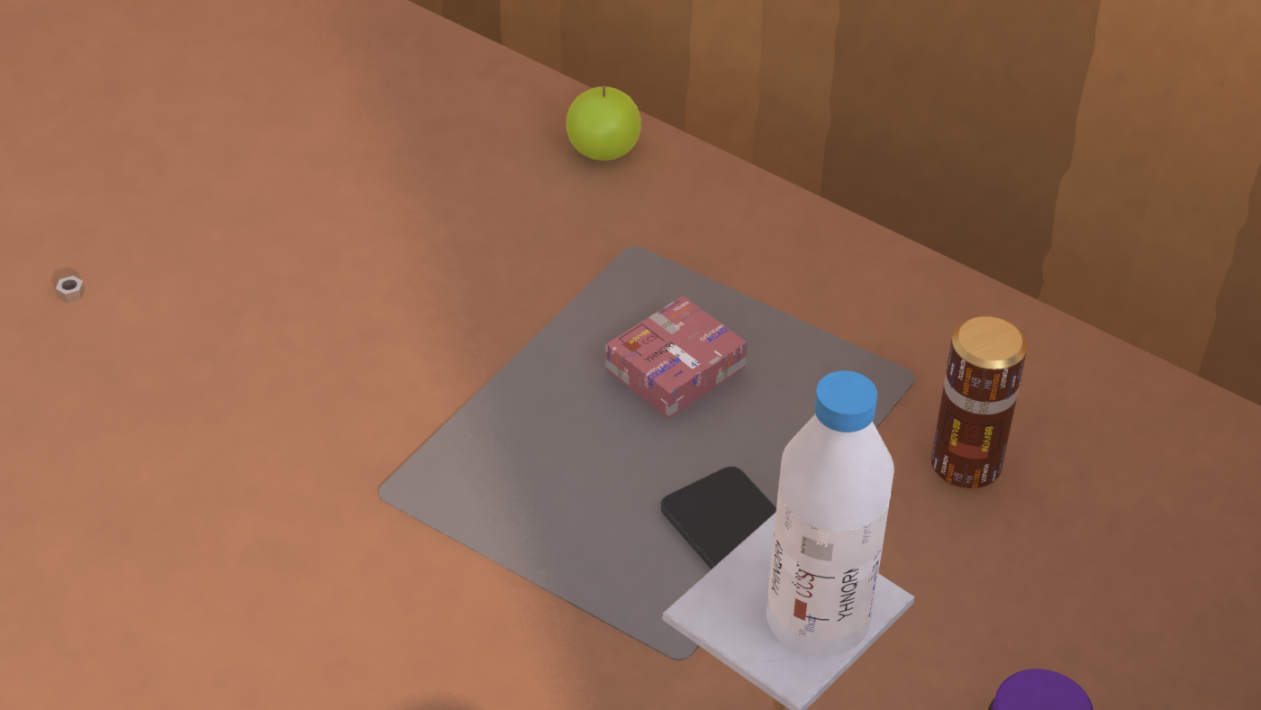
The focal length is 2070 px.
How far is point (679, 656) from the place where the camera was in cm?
142.8

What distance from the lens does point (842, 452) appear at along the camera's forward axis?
1.030 metres

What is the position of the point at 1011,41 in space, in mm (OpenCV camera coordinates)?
(326, -268, 1778)

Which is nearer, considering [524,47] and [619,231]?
[619,231]

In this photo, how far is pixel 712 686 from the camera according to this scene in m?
1.413

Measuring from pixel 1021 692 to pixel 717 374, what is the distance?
408 mm

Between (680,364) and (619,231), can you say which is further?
(619,231)

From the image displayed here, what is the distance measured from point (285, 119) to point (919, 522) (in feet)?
2.286

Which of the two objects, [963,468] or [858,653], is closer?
[858,653]

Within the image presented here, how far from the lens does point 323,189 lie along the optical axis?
178.0 centimetres

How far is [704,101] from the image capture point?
205.7 cm

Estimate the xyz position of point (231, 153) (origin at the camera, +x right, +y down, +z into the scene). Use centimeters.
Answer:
(-34.8, -17.6, 181.2)

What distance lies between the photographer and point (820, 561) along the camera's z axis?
3.515ft

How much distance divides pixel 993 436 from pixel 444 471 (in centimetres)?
40.5

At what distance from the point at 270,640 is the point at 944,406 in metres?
0.508

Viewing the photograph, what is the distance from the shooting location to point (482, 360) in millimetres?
1634

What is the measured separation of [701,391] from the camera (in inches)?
63.03

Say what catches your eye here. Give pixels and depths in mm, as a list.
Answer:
- nut (70, 285): 1682 mm
- box (675, 356): 1597 mm
